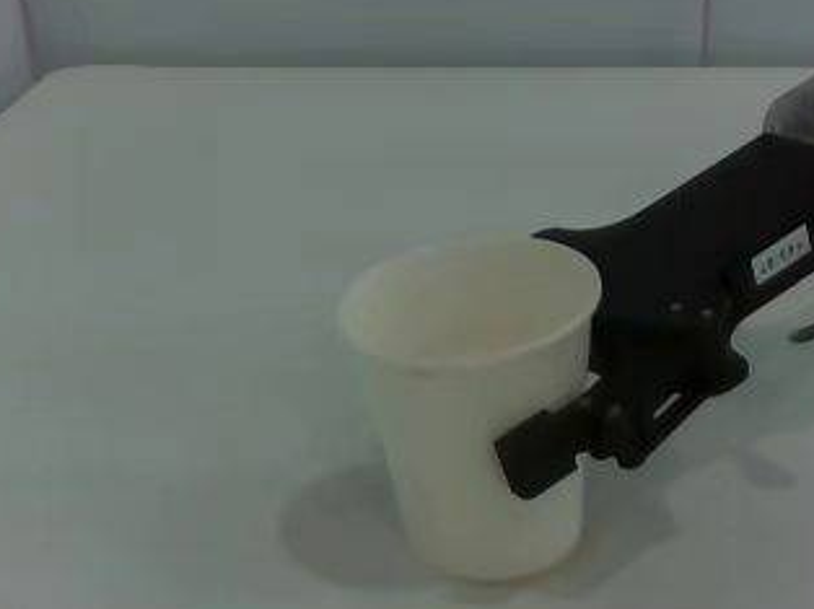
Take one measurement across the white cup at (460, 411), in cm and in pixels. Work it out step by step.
Actual size ≈ 10.0 cm
Endpoints: (447, 573), (474, 240)
Size in pixels = sqrt((474 - 447)^2 + (573 - 240)^2) = 334 px
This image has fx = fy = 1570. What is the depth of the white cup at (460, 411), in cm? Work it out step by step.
Distance = focal length * actual size / size in pixels = 1570 * 10.0 / 334 = 47.0 cm
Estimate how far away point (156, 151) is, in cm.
80.5
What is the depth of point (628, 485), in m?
0.505
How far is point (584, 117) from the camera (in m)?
0.811
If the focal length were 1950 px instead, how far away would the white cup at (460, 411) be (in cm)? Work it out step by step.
Distance = focal length * actual size / size in pixels = 1950 * 10.0 / 334 = 58.4 cm
